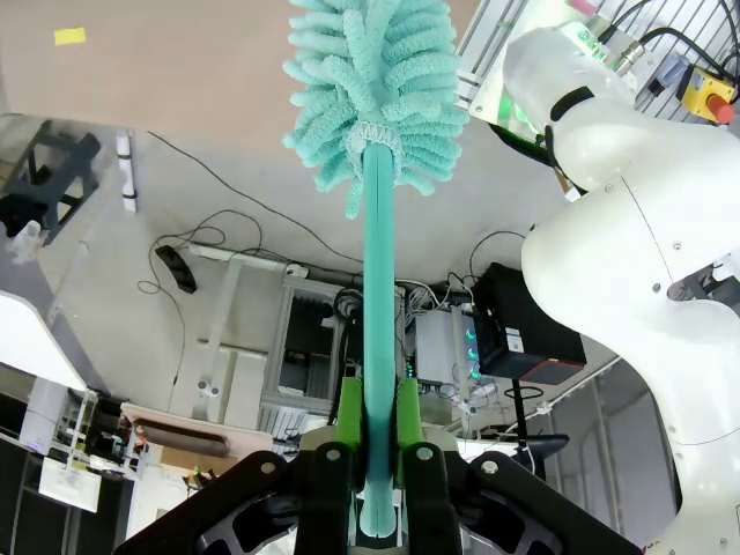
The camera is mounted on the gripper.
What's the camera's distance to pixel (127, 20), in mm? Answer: Approx. 350 millimetres.
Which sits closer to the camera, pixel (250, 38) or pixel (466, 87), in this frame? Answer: Pixel (250, 38).
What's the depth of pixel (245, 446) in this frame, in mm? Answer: Approx. 1616 millimetres.
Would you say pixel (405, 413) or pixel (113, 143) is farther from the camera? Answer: Pixel (113, 143).
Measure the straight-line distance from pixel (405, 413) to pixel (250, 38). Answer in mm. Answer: Approx. 431 millimetres.
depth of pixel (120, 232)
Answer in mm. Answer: Approx. 1889 millimetres.
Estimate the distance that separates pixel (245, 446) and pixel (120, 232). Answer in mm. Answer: Approx. 1254 millimetres.
